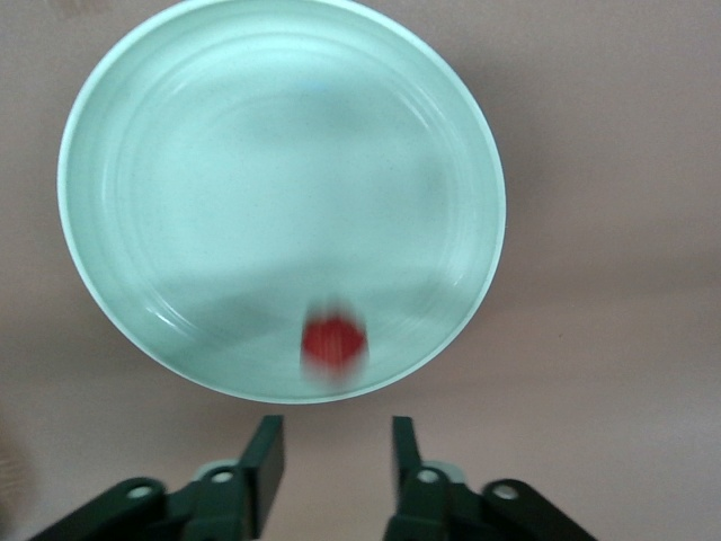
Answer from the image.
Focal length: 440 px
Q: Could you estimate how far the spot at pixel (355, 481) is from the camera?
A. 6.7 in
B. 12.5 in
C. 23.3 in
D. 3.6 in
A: B
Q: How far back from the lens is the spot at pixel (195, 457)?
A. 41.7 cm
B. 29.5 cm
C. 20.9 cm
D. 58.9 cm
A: B
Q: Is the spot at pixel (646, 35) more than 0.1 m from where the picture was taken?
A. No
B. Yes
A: B
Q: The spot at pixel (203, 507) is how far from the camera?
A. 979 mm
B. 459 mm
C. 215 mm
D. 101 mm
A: D
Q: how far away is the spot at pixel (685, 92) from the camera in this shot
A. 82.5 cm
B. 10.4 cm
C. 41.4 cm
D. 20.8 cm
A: D
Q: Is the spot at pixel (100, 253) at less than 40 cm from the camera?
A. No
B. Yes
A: B
